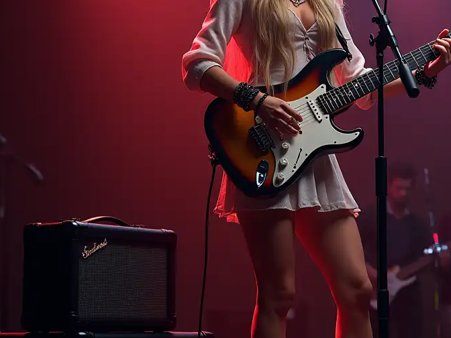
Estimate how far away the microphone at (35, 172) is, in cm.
526.6
